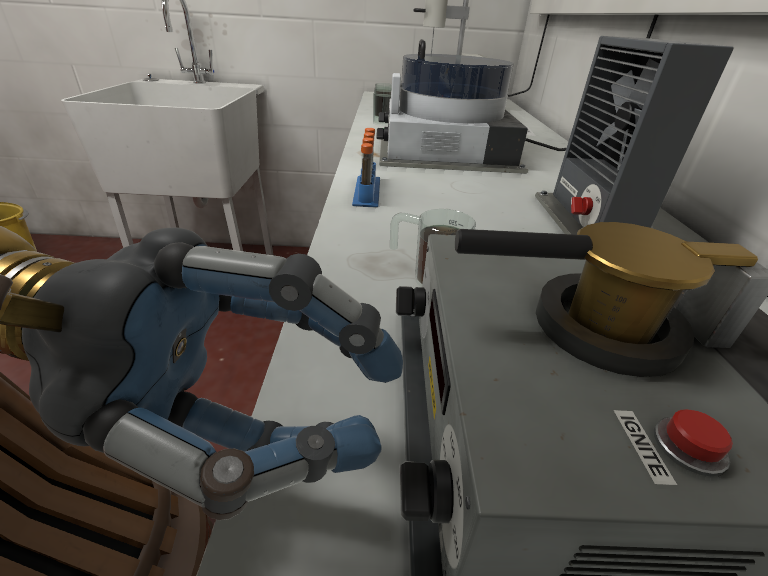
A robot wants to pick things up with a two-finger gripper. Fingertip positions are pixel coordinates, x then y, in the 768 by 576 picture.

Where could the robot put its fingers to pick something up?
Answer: [[643, 414], [746, 482]]

